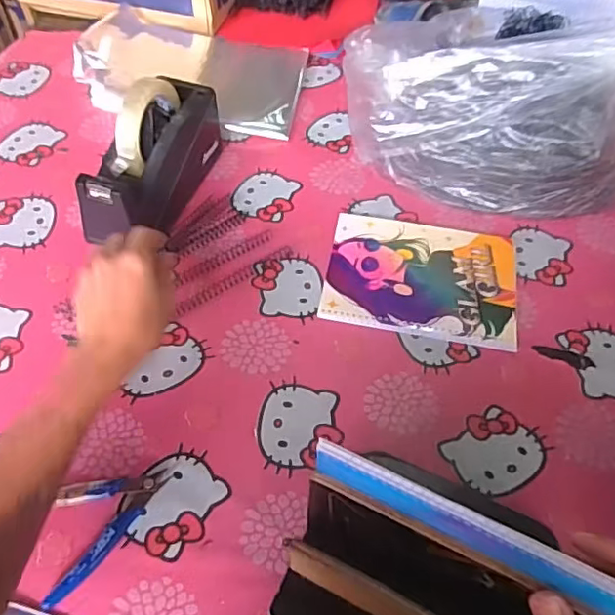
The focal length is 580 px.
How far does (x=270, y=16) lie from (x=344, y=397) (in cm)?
70.1

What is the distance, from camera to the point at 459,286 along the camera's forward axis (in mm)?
614

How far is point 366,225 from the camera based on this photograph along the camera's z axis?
664 mm

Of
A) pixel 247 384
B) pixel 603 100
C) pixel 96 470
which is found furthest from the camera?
pixel 603 100

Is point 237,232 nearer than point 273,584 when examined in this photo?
No

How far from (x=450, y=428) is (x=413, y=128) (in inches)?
13.25

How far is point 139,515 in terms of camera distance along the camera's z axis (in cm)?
46.9

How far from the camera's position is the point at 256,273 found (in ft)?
2.059

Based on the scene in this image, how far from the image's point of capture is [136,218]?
607mm

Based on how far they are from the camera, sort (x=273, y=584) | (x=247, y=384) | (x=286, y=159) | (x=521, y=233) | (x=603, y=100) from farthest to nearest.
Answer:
(x=286, y=159)
(x=521, y=233)
(x=603, y=100)
(x=247, y=384)
(x=273, y=584)

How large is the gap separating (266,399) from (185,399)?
0.074m

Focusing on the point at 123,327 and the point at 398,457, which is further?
the point at 398,457

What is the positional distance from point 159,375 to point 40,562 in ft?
0.588

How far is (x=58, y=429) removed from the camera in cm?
40.2

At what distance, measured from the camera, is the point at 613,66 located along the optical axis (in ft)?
1.950

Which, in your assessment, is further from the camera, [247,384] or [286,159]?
[286,159]

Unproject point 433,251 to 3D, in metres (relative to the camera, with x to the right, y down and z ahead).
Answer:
(0.140, -0.062, 0.647)

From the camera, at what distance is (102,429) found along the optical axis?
517 mm

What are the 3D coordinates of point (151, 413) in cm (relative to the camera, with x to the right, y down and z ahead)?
(-14.1, 9.6, 52.9)

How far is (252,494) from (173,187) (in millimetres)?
346

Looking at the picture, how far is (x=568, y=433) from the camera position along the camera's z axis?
1.714 feet

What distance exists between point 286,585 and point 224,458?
11.6cm

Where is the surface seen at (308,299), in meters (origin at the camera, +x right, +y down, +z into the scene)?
(0.002, -0.009, 0.608)
